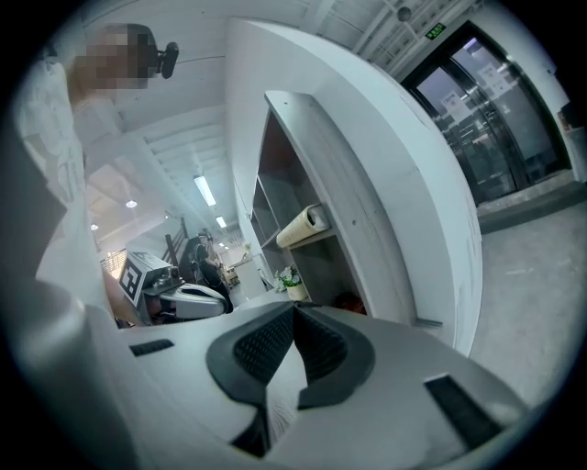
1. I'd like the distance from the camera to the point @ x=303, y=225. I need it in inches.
About 9.0 in.
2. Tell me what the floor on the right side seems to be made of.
It seems to be made of smooth grey concrete.
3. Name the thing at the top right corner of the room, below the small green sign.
It is a set of glass doors with dark frames.
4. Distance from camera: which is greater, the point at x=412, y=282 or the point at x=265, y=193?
The farther one is the point at x=265, y=193.
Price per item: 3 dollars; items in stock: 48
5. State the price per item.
3 dollars
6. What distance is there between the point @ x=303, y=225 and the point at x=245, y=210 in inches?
That's roughly 83.3 in.
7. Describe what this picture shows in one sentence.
A fisheye view from a gripper shows a bright indoor workspace with a grey shelving unit holding a rolled-up item, a person in white on the left, and dark-framed glass doors on the right.
